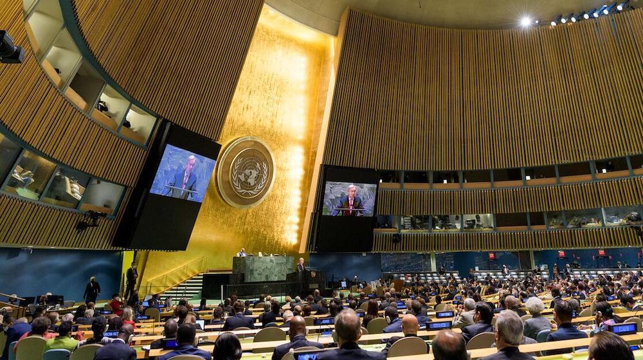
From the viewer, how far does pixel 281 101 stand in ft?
67.6

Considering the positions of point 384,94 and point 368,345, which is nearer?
point 368,345

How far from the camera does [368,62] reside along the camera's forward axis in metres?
20.4

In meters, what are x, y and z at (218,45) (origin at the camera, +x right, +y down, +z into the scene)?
(-3.81, -5.00, 15.02)

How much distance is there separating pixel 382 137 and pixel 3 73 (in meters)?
16.3

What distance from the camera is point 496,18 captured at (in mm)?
21453

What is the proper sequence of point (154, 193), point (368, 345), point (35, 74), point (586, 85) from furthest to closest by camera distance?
1. point (586, 85)
2. point (154, 193)
3. point (35, 74)
4. point (368, 345)

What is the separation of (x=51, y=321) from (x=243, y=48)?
39.6 ft

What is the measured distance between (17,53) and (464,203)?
66.4 feet

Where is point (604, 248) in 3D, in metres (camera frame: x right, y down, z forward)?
(14.08, 3.41, 20.14)

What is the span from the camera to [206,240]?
18.3 m

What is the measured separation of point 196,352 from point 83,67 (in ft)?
34.4

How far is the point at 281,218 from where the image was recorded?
20812 mm

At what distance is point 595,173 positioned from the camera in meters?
19.7

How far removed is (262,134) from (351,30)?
6786 mm

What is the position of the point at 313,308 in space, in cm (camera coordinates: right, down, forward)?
(-19, 305, 957)

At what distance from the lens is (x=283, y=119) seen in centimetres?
2077

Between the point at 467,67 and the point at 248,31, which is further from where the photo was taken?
the point at 467,67

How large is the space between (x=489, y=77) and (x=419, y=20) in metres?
4.78

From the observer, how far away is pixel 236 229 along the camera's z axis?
19219 mm

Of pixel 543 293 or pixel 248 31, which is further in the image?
pixel 248 31

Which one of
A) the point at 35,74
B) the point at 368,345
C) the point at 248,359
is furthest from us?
the point at 35,74

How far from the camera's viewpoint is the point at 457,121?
69.7 feet
